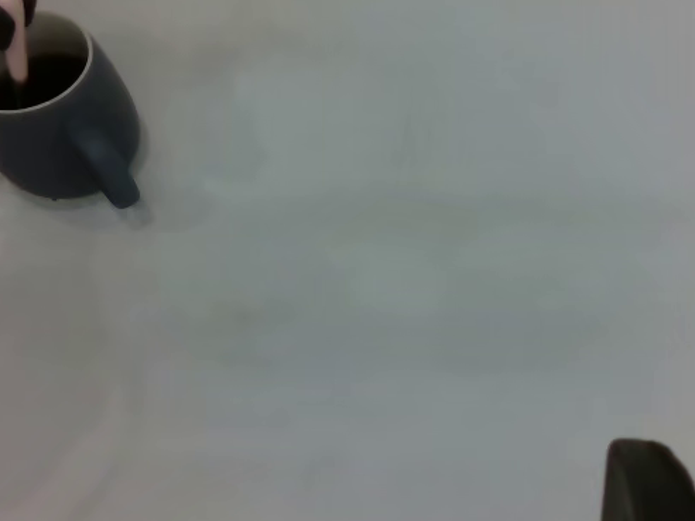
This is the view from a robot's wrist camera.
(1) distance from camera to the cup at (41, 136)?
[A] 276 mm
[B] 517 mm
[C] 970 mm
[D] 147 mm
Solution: B
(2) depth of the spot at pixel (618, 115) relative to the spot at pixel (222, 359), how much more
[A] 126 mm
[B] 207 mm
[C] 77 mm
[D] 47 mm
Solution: C
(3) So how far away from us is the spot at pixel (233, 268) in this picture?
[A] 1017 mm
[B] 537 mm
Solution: B
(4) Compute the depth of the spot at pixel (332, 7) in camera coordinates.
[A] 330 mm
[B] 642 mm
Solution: B
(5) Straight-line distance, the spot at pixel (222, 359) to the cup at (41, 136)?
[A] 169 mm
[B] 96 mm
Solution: A
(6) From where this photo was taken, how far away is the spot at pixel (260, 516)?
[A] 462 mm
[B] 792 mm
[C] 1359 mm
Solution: A
